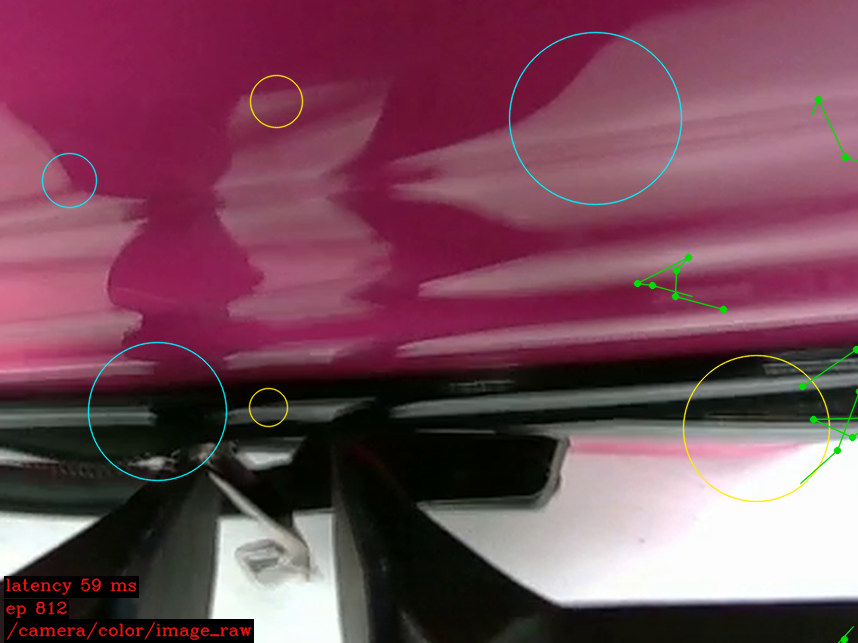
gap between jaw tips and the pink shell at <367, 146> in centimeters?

8.6

